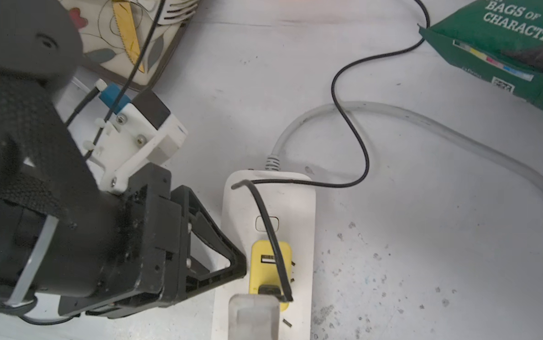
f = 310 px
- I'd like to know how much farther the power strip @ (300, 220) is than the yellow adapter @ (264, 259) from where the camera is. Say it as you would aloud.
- five centimetres
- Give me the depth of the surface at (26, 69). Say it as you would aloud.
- eight centimetres
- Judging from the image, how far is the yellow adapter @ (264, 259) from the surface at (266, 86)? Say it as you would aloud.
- sixteen centimetres
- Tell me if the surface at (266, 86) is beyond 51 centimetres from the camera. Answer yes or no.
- no
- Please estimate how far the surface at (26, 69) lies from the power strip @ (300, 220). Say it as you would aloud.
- twenty-one centimetres
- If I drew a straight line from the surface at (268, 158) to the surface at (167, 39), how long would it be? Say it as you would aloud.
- fifteen centimetres
